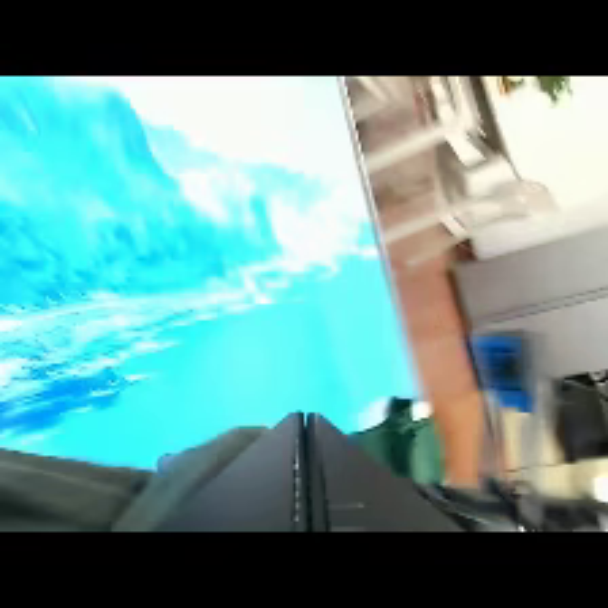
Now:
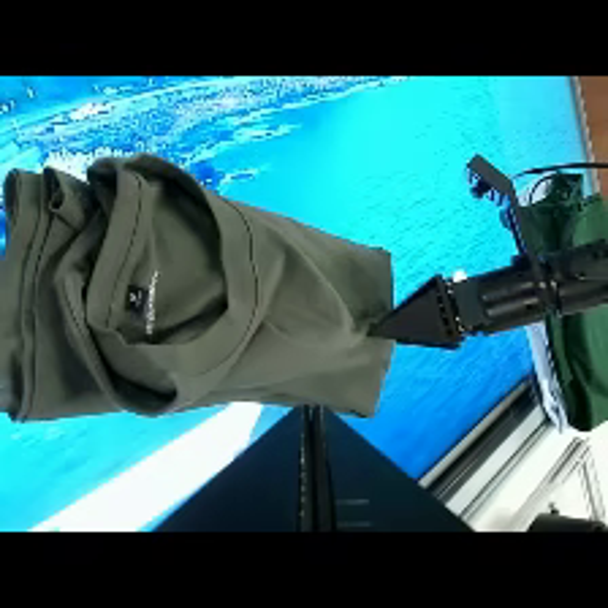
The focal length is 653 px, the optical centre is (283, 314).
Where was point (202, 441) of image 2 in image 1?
out of view
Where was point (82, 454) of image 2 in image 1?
out of view
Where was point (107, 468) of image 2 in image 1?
out of view
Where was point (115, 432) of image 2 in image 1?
out of view
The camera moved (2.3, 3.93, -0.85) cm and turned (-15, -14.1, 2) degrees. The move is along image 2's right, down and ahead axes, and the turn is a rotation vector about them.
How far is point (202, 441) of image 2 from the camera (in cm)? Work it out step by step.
Same point in image 1: out of view, so can't triangulate
Depth ≈ 47.2 cm
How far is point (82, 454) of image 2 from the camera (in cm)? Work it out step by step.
Same point in image 1: out of view, so can't triangulate
Depth ≈ 40.9 cm
